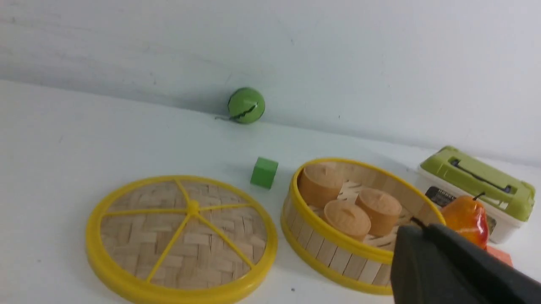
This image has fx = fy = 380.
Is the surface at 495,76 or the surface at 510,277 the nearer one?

surface at 510,277

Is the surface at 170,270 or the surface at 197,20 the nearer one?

surface at 170,270

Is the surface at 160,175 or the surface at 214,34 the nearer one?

surface at 160,175

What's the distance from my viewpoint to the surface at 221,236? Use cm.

42.6

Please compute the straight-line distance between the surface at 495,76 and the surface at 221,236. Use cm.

71.4

